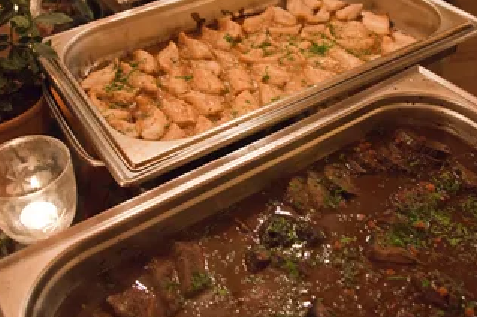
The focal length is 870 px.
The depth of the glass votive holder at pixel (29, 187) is 823 mm.
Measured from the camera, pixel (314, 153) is 859 mm away.
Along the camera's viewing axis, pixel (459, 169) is 855 mm out.
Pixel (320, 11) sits 1107 mm from the camera.
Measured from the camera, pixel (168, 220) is 790 mm away.
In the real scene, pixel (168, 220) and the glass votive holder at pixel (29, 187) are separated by 142 mm, point to point.
